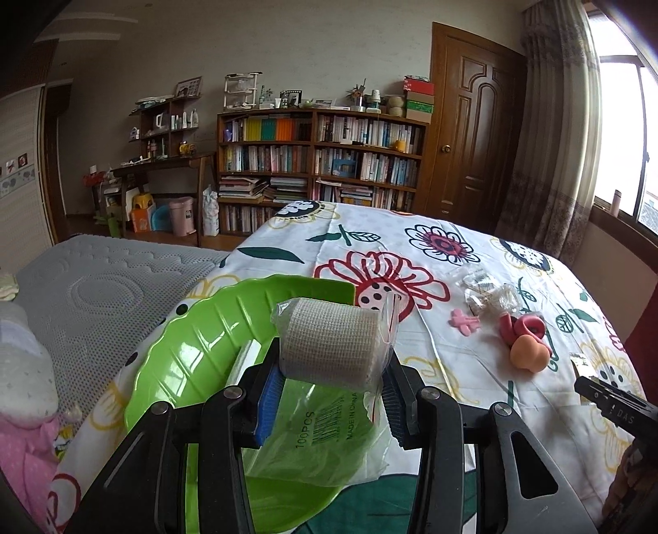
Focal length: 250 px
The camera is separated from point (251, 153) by 1.792m.
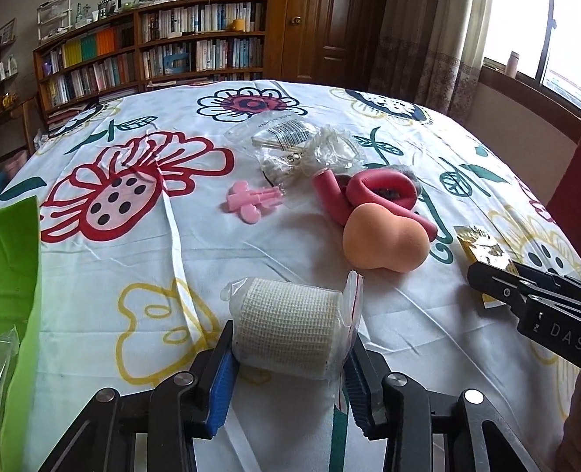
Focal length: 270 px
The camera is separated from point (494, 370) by 0.115m.
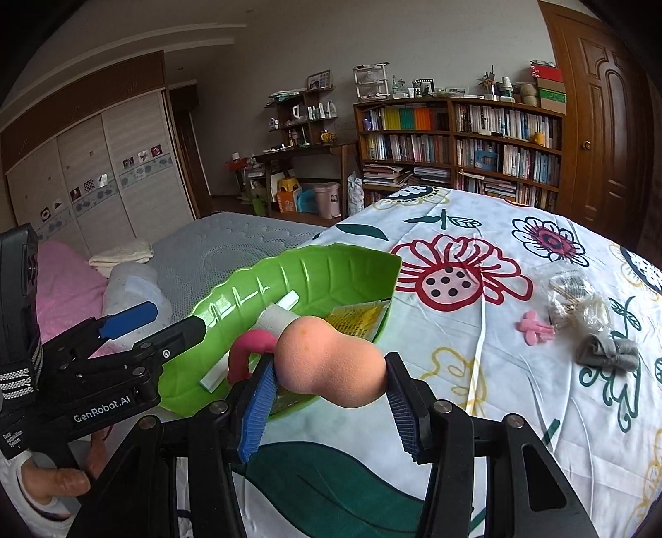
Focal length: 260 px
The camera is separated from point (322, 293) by 0.280m.
